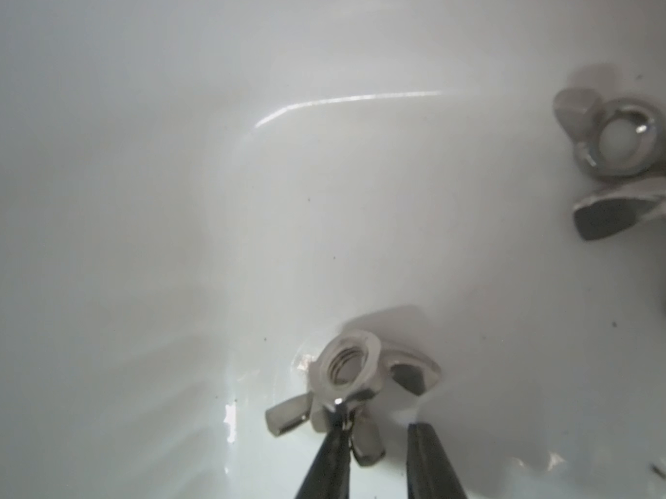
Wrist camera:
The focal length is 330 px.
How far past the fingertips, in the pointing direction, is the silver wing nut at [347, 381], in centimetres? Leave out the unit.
0.8

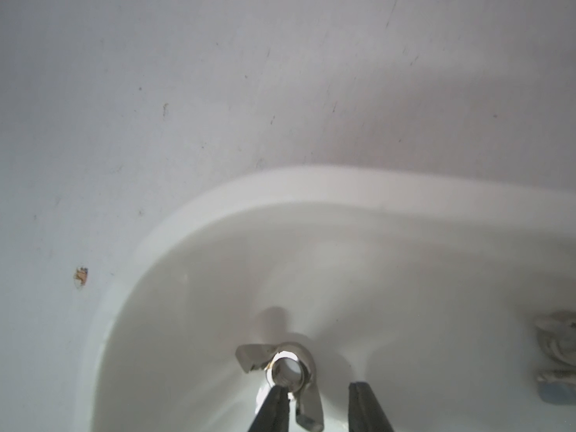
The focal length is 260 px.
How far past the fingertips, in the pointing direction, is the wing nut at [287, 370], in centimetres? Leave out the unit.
0.8

